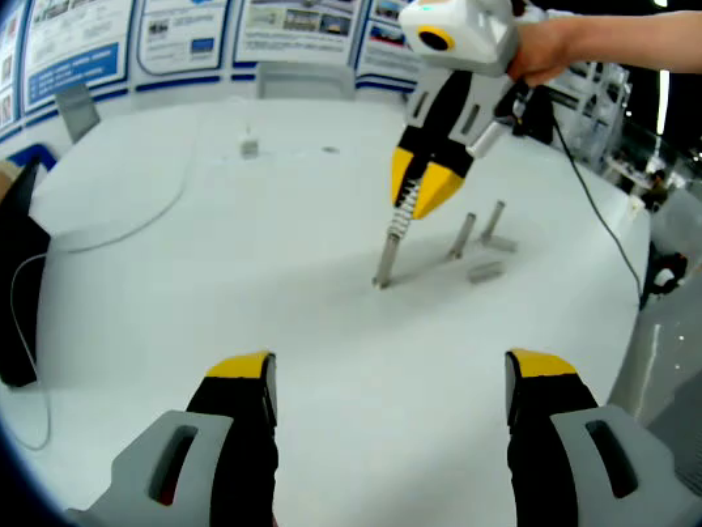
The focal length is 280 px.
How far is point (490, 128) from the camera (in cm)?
17.7
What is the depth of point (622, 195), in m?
1.094
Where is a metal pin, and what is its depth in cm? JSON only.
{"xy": [455, 253], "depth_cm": 32.2}
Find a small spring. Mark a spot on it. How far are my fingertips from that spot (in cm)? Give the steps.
Where the fingertips would meet: pixel (394, 355), depth ≈ 11.6 cm
Small spring: pixel (403, 213), depth ≈ 22.6 cm
Ahead = object depth - fingertip depth = 22.6 - 11.6 = 11.0 cm
Right of the fingertips ≈ 1.0 cm
Down from the fingertips ≈ -6.8 cm
Total distance = √(ahead² + right² + down²) = √(11.0² + 1.0² + (-6.8)²) = 13.0 cm
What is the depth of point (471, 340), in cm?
22.5
